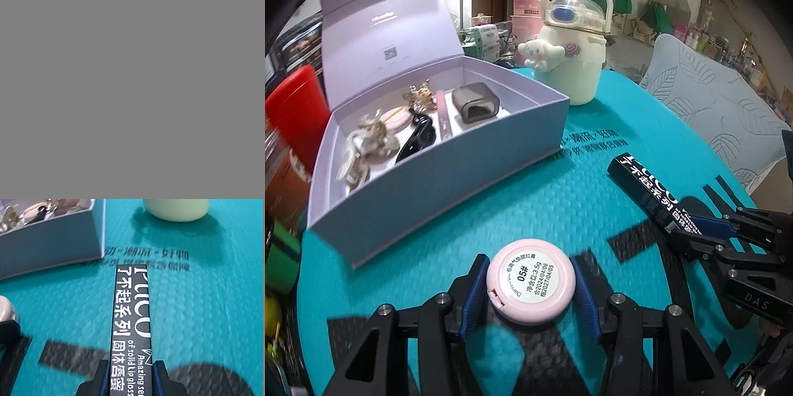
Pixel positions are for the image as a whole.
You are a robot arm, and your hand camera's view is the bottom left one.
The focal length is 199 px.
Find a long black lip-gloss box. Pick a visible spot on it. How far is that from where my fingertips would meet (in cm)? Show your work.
Where the fingertips would meet: at (133, 367), depth ≈ 12.9 cm
Long black lip-gloss box: at (132, 332), depth ≈ 12.4 cm
Ahead = object depth - fingertip depth = 12.4 - 12.9 = -0.5 cm
Right of the fingertips ≈ -0.1 cm
Down from the fingertips ≈ -2.5 cm
Total distance = √(ahead² + right² + down²) = √((-0.5)² + (-0.1)² + (-2.5)²) = 2.6 cm
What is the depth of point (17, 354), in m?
0.143
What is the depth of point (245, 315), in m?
0.146
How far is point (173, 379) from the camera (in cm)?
12.4
